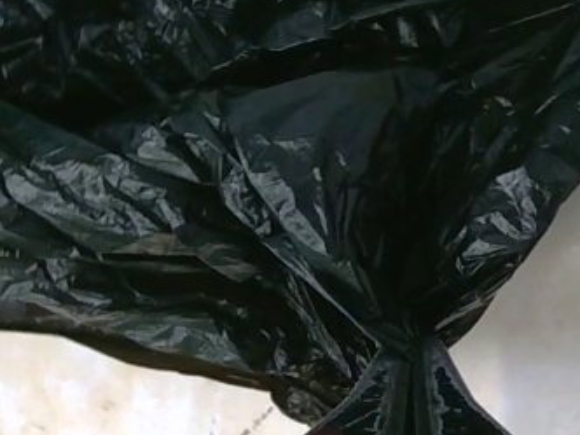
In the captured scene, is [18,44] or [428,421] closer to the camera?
[428,421]

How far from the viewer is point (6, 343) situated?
0.26 meters

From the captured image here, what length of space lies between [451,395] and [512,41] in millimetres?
76

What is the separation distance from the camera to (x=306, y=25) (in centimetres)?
16.6

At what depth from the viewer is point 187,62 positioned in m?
0.18

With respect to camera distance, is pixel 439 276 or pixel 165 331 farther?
pixel 165 331

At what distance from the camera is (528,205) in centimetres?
13.8

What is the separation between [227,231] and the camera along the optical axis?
16.1 cm

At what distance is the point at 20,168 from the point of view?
18.1 cm

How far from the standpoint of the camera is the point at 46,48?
20.1 centimetres

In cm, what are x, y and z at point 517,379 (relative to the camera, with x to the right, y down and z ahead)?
(5.4, 3.9, 17.1)

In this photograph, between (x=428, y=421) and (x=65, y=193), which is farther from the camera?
(x=65, y=193)

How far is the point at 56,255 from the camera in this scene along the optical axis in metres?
0.18

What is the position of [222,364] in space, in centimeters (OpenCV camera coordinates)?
(-1.5, 3.5, 18.5)

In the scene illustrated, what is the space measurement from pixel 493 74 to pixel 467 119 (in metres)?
0.01

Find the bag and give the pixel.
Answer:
[131,119]

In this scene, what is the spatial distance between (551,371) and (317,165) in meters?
0.08
